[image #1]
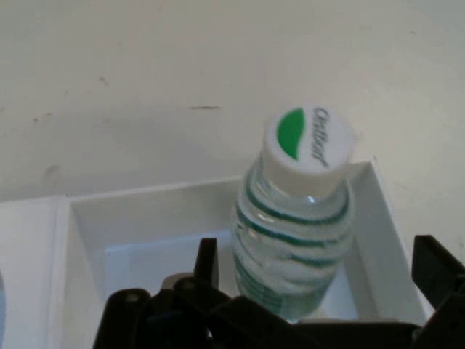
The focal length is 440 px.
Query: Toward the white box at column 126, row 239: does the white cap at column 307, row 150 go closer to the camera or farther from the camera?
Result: Farther.
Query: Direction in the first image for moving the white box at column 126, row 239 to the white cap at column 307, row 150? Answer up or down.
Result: Up.
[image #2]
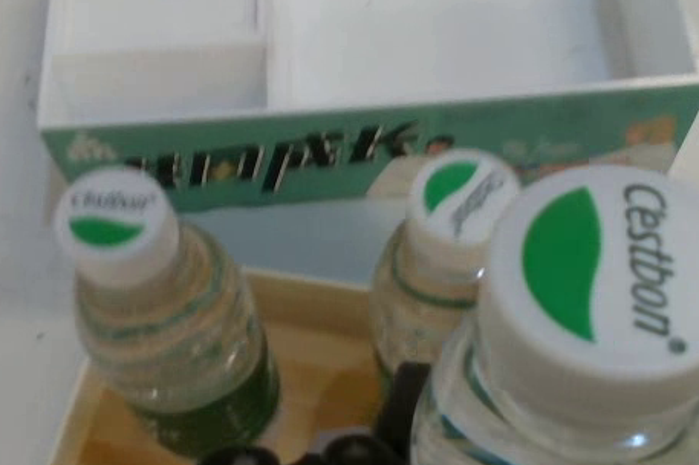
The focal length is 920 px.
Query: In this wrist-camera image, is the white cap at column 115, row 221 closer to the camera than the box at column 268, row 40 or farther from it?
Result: Closer.
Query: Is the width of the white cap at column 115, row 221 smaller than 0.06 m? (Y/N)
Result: Y.
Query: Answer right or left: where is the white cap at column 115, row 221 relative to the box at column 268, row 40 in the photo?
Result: Left.
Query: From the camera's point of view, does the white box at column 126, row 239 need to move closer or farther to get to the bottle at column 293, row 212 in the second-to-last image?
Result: Closer.
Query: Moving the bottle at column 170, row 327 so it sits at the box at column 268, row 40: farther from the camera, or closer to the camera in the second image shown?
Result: Farther.
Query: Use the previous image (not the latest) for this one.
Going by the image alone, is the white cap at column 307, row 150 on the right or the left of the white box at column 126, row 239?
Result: Right.
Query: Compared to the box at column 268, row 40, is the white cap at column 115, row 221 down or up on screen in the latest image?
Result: Down.
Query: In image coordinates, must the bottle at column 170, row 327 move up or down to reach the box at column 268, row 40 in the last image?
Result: Up.
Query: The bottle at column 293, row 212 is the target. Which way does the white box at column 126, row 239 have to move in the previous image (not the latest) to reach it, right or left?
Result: Right.
